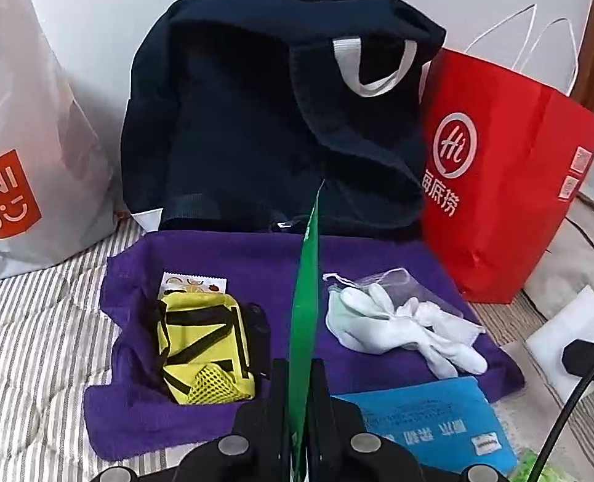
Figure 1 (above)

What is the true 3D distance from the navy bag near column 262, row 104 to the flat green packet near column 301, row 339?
36.6 centimeters.

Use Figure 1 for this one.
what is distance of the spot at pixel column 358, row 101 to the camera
41.2 centimeters.

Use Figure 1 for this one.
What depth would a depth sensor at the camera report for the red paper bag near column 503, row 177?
35.9 centimeters.

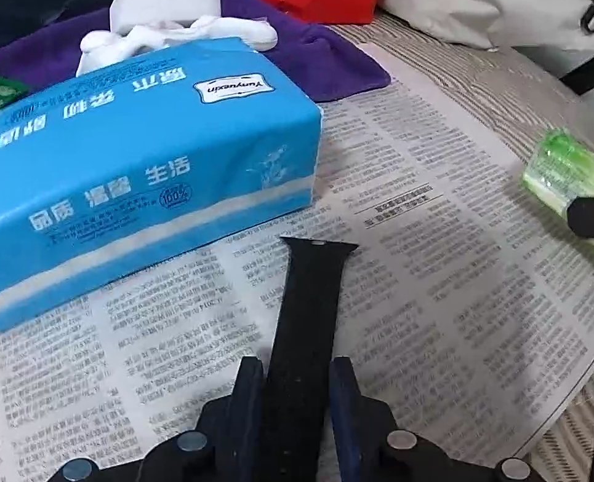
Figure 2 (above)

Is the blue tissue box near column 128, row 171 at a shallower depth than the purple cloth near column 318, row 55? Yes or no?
Yes.

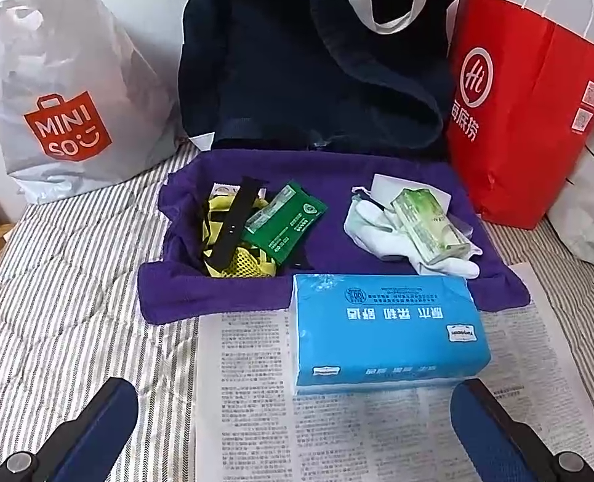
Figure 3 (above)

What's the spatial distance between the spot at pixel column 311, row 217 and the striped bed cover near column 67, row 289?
28.0 centimeters.

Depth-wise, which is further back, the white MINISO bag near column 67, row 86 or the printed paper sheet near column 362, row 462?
The white MINISO bag.

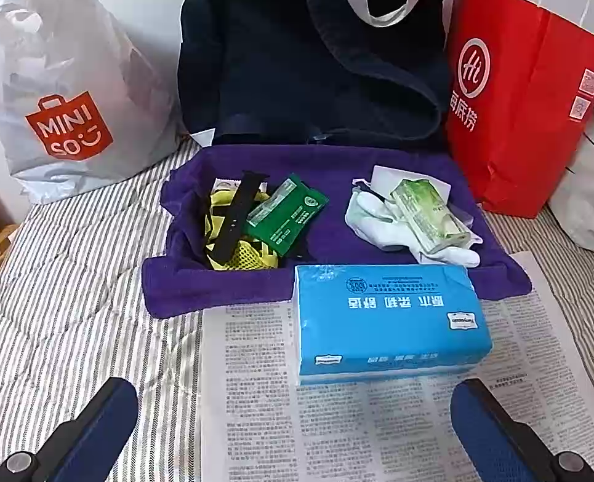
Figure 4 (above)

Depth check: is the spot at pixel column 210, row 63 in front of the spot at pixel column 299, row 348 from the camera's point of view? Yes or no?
No.

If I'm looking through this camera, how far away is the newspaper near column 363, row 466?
24.4 centimeters.

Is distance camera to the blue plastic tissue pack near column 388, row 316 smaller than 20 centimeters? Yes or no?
No.

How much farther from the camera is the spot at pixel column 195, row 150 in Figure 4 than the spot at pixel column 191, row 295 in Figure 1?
22.2 centimeters.

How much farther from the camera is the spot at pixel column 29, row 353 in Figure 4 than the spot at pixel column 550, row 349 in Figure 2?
16.9 centimeters.

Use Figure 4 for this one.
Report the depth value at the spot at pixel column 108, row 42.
33.6 centimeters.

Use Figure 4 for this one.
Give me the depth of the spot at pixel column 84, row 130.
37.6 centimeters.

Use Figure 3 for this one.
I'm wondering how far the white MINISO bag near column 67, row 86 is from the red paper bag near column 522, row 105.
48.5 centimeters.

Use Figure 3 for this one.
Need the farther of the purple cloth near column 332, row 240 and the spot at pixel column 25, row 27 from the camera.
The purple cloth near column 332, row 240.

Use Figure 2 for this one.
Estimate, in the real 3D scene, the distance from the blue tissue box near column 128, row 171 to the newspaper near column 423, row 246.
12.2 centimeters.

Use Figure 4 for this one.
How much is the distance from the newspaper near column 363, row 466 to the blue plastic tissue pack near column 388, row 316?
11.8 centimeters.

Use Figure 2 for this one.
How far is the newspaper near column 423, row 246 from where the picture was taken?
16.1 centimeters.

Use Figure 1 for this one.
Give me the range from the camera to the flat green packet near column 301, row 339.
10.4 centimeters.

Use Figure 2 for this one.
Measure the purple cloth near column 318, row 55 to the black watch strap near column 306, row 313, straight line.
15.9 centimeters.

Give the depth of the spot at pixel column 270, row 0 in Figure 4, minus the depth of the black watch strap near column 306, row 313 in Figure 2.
27.4 centimeters.

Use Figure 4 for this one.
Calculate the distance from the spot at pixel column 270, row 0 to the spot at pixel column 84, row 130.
27.6 centimeters.

